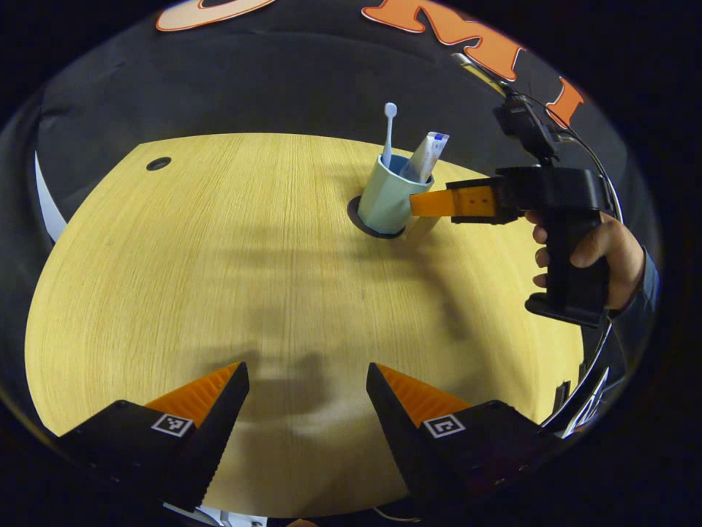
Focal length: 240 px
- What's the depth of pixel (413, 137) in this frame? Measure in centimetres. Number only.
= 47.8
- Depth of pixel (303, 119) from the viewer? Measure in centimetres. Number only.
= 42.6
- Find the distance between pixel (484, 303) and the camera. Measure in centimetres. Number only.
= 33.7
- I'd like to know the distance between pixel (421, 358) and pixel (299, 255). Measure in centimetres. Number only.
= 20.0
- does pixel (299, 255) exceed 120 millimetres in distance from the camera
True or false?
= true
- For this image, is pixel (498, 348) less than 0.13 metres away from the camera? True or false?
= false
